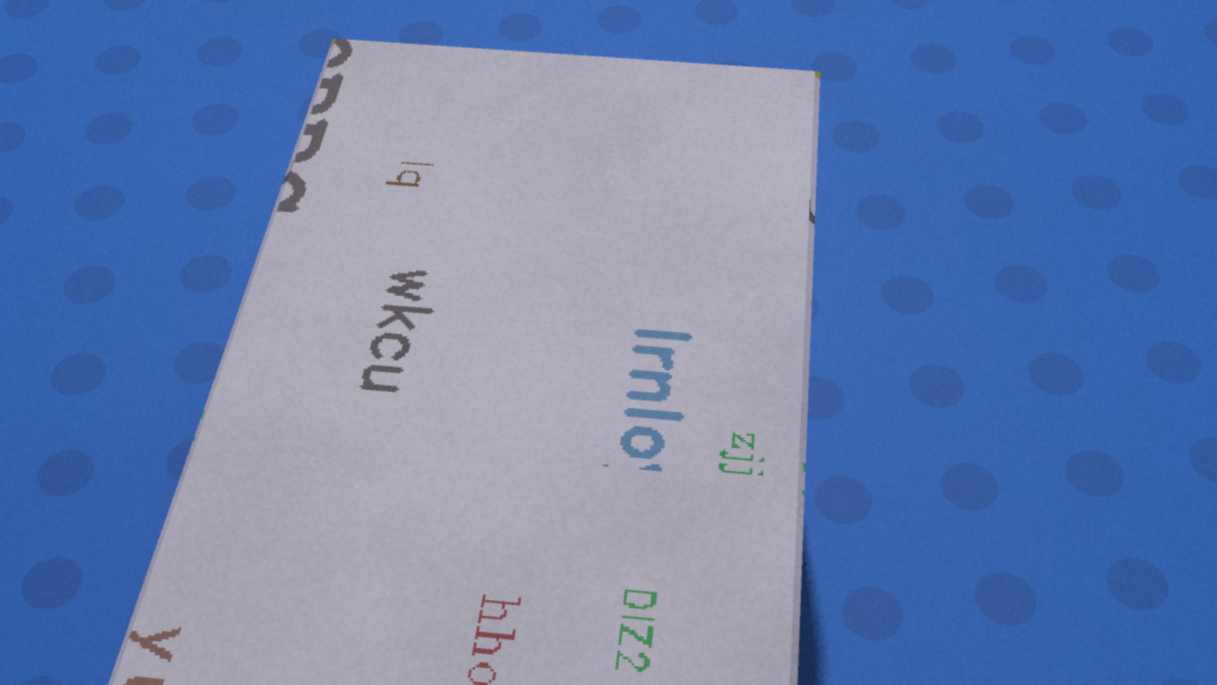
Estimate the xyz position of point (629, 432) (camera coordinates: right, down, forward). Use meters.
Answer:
(0.002, 0.010, 0.174)

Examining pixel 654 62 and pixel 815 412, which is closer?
pixel 654 62

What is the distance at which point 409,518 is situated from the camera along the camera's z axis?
0.167 m

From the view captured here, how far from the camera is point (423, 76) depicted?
0.700 ft

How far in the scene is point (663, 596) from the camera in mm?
161

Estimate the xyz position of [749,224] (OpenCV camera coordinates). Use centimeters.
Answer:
(1.8, -1.5, 19.5)

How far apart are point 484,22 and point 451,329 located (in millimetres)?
161

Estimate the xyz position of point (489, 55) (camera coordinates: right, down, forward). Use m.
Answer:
(-0.017, -0.040, 0.216)

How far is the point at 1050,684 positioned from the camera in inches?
9.11

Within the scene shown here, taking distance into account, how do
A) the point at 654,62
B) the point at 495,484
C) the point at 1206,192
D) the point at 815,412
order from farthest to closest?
the point at 1206,192, the point at 815,412, the point at 654,62, the point at 495,484

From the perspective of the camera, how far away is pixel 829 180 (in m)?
0.300

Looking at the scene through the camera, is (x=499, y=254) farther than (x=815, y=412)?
No

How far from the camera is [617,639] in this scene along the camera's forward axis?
0.518 feet

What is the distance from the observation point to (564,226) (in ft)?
0.639

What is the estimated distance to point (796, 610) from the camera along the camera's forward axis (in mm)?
160

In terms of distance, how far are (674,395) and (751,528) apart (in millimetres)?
20

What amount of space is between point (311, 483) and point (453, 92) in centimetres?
6.5

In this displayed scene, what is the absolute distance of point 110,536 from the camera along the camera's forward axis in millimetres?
249

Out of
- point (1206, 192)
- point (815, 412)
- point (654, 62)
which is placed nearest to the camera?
point (654, 62)

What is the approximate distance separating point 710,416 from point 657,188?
3.7 cm

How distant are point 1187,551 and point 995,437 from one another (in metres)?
0.035

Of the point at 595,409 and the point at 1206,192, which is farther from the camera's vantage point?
the point at 1206,192

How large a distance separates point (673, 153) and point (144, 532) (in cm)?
11.0
